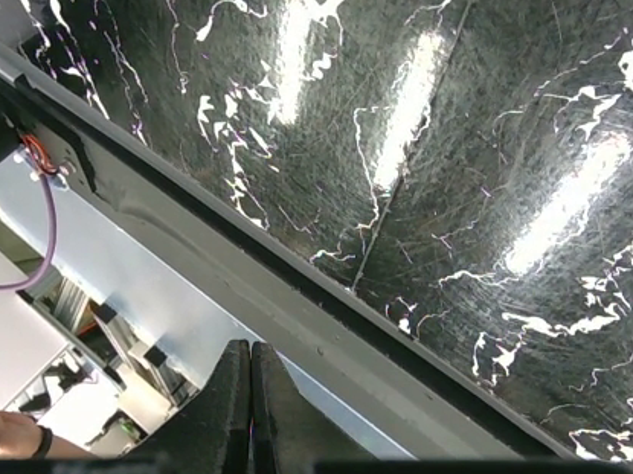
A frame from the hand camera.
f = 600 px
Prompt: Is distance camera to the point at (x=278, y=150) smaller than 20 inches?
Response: Yes.

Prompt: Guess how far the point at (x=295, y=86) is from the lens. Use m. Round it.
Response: The point at (x=295, y=86) sits about 0.24 metres away.

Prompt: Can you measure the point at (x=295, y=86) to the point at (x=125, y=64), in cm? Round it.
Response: ~12 centimetres

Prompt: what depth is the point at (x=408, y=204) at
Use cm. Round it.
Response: It's roughly 24 centimetres from the lens.

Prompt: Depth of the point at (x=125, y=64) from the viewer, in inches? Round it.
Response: Close to 12 inches.

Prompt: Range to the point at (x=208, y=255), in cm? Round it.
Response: About 43 centimetres from the camera.

